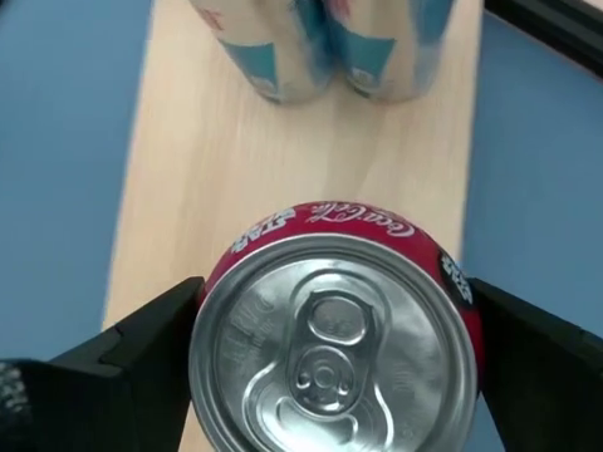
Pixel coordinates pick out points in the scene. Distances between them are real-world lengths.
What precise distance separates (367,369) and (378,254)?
2.3 cm

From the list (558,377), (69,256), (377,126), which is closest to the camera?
(558,377)

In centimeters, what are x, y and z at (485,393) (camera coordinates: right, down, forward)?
(4.2, 3.8, 9.1)

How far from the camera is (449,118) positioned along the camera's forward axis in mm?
224

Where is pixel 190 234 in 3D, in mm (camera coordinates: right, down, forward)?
(-64, 5, 235)

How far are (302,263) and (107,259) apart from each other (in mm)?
262

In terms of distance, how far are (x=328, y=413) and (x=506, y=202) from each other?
0.218m

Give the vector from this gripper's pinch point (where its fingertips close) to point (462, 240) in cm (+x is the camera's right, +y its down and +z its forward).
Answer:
(9.2, -1.0, 14.6)

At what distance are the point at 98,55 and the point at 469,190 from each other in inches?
11.87

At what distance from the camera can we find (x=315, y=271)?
8.1cm

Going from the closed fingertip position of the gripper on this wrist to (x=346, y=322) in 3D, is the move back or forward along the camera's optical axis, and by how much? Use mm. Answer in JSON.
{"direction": "back", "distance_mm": 28}

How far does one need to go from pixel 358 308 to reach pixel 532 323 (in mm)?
33

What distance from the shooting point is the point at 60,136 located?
1.059 ft

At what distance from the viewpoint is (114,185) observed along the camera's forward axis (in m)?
0.306

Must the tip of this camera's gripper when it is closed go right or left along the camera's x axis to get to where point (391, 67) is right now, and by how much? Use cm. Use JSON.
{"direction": "right", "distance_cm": 3.1}

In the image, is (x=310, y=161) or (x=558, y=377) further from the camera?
(x=310, y=161)

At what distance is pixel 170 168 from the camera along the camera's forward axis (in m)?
0.242

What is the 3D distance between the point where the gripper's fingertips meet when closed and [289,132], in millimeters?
144

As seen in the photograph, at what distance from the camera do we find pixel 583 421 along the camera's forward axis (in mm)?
64

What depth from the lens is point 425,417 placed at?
0.263 feet

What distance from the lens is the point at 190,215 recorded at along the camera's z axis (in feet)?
0.774

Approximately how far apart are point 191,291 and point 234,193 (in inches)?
5.69

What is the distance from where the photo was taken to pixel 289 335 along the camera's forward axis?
8.2cm

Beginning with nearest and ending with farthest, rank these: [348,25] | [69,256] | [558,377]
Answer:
[558,377]
[348,25]
[69,256]

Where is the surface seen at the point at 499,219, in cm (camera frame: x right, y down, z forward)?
(12.3, -0.4, 25.3)

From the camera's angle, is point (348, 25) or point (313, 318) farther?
point (348, 25)
